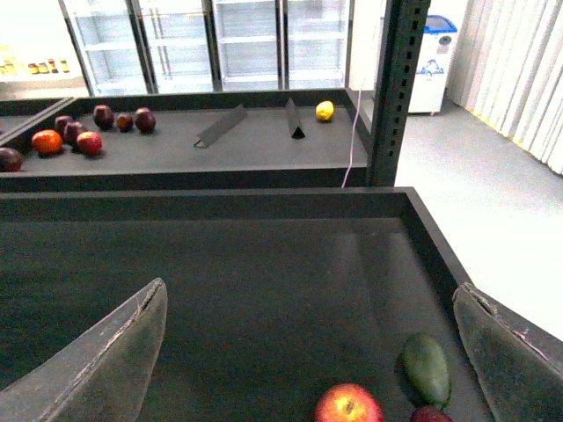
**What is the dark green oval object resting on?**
It is resting on the black surface in the foreground.

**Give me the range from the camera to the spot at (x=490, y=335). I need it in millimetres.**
Somewhere near 84 mm.

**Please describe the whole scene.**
The view looks over black, shallow-walled bins or table surfaces in a bright room with a pale floor and large glass panels behind. Several round, fruit-like objects in red, dark purple, green and yellow are spread across them. Ribbed grey fingers show at both sides of the view.

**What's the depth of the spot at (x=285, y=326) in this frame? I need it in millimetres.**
Somewhere near 572 mm.

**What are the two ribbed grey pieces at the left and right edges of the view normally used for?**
They are gripper fingers, used for grasping and holding objects.

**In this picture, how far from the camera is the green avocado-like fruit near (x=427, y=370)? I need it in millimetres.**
Somewhere near 457 mm.

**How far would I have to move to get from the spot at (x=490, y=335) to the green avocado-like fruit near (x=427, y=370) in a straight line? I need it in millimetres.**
Around 435 mm.

